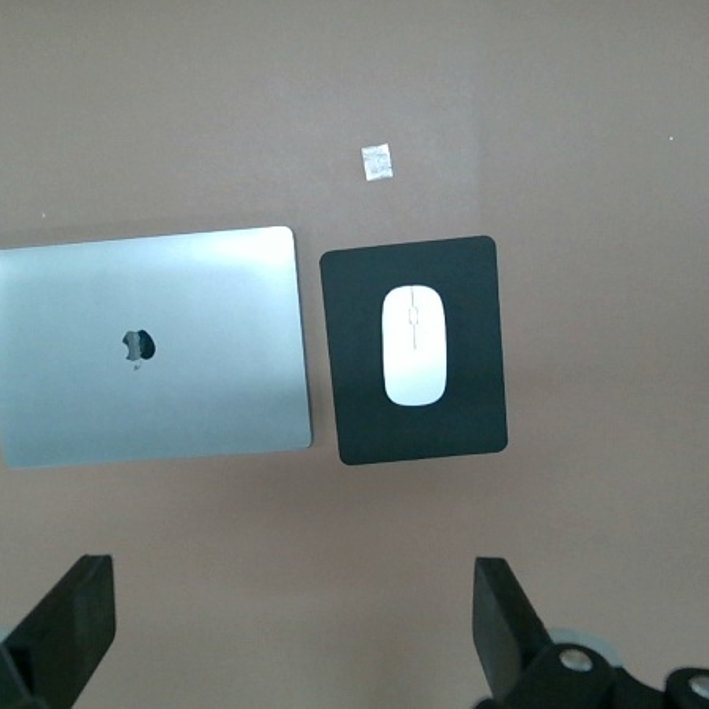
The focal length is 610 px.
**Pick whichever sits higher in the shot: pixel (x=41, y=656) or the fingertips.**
The fingertips

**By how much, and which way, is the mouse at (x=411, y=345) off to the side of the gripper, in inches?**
Right: 3.2 inches

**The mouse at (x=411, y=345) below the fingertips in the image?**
No

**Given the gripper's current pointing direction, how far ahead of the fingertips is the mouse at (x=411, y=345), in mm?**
411 millimeters

